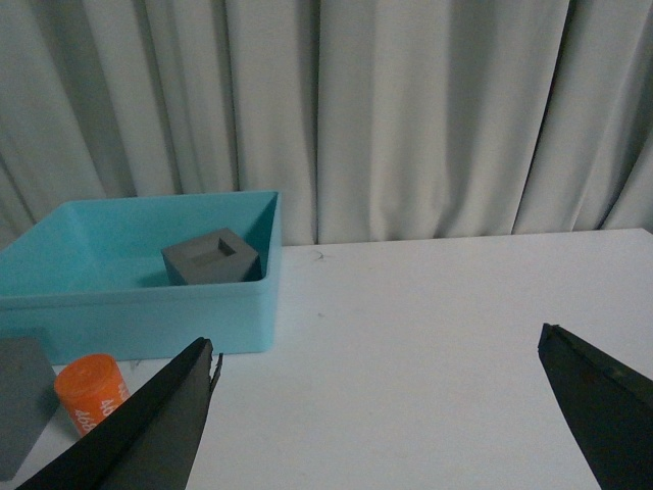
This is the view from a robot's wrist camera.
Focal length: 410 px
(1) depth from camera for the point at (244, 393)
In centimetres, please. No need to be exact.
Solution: 41cm
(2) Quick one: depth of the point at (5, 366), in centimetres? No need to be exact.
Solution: 34cm
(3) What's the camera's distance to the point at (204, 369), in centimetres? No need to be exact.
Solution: 9cm
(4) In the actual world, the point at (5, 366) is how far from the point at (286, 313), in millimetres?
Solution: 282mm
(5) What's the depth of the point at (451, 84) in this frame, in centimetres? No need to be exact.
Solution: 54cm
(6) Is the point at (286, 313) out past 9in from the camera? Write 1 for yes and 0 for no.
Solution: 1
